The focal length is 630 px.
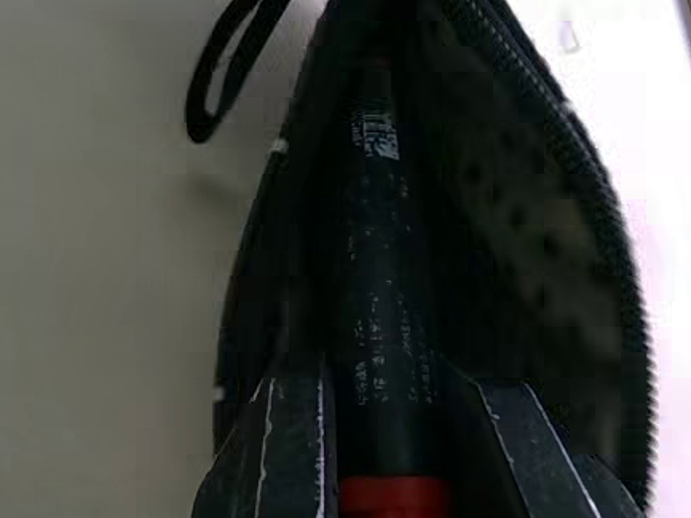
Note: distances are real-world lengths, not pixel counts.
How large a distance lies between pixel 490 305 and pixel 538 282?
0.69 inches

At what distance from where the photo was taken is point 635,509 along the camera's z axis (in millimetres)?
61

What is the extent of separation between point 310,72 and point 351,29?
0.01 metres

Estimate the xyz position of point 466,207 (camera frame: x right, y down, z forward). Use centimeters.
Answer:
(2.5, -1.0, 13.3)

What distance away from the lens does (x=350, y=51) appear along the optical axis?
4.55 inches

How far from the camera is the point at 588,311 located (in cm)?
11.8

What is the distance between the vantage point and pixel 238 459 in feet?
0.21

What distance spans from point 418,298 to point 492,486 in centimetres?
3.8

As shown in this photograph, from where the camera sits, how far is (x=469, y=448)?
0.07 metres

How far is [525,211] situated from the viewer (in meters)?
0.13

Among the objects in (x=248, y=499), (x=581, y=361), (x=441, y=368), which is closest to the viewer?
(x=248, y=499)

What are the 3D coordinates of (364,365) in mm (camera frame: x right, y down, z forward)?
(3, 15, 89)

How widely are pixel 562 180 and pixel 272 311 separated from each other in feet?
0.19

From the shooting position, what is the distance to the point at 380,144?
0.12 m

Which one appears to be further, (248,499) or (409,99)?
(409,99)

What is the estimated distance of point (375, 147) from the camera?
0.12 meters

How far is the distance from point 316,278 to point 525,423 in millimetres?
47

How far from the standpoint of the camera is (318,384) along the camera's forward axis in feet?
0.26

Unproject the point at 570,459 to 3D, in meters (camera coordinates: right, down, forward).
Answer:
(0.024, 0.021, 0.066)

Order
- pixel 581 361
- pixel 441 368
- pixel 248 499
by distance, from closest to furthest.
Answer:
pixel 248 499 < pixel 441 368 < pixel 581 361

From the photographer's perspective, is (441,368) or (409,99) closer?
(441,368)
